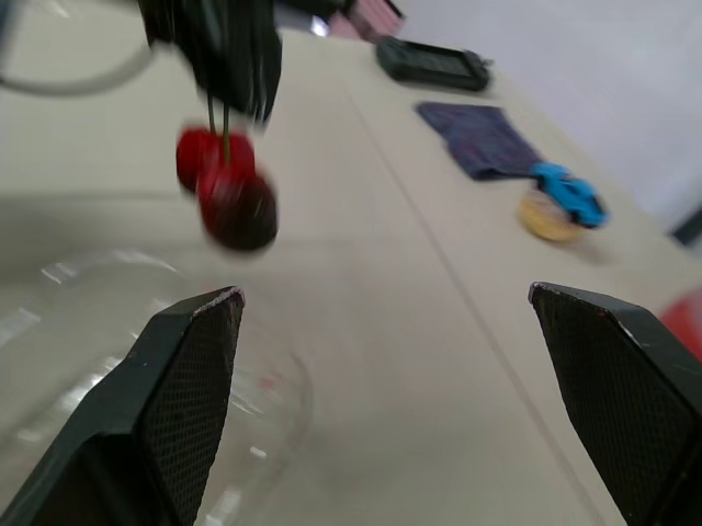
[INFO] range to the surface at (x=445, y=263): 41.3 cm
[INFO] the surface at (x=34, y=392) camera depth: 24.2 cm
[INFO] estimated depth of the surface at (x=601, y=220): 46.0 cm
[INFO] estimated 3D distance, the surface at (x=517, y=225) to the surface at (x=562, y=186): 6.3 cm
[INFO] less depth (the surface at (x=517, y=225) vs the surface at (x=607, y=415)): the surface at (x=607, y=415)
